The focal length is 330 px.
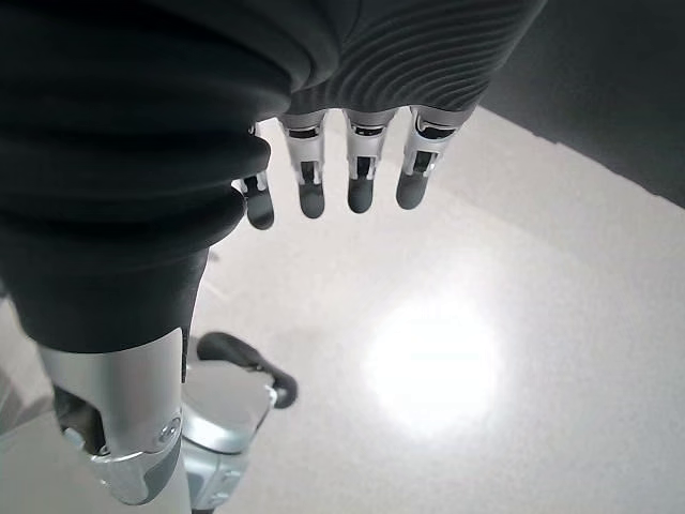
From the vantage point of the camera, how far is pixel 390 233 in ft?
1.970

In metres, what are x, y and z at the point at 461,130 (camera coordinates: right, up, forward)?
(0.232, 0.244, 0.623)

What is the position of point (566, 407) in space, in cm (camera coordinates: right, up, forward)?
(40.7, -26.3, 59.1)

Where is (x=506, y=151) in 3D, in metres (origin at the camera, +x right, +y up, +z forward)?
(0.318, 0.205, 0.625)

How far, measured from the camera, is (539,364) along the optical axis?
23.42 inches

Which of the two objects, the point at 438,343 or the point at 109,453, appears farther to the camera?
the point at 438,343

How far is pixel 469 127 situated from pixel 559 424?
1.843 feet

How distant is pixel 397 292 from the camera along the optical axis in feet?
1.939

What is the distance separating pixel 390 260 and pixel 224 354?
327 mm

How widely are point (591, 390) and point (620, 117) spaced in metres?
0.524

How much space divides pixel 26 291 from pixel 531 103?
784mm

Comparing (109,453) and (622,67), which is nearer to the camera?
(109,453)

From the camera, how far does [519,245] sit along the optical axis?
0.610 meters

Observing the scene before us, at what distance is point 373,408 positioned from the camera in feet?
1.876

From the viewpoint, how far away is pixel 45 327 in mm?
49

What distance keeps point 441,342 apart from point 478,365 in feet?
0.256

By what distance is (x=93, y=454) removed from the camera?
58 mm

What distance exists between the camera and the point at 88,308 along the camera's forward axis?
0.048m

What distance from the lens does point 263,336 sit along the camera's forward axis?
22.66 inches

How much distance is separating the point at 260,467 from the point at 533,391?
49.2 centimetres
